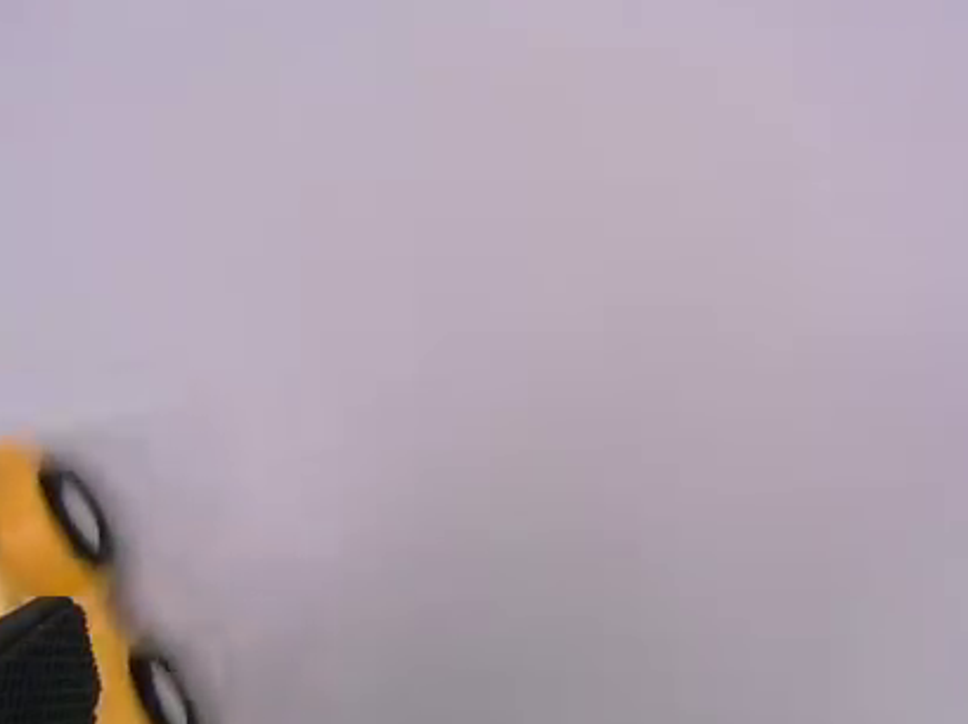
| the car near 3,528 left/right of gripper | left |
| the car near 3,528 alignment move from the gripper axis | left by 10.9 centimeters; down by 5.1 centimeters |
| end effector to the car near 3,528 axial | 7.9 centimeters |
